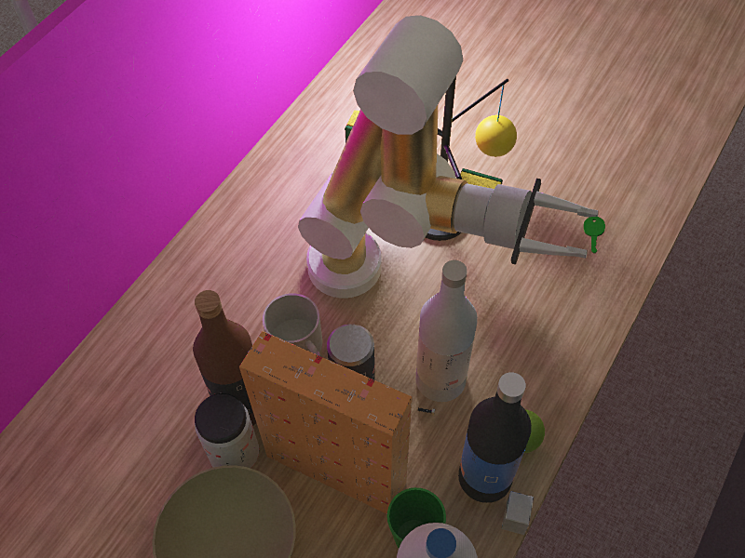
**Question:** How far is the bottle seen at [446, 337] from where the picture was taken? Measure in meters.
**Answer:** 1.12m from the camera.

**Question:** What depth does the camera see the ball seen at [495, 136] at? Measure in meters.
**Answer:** Looks like 1.36m.

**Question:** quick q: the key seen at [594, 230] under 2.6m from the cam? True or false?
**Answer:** true

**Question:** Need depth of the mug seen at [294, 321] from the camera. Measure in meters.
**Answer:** I'd say 1.36m.

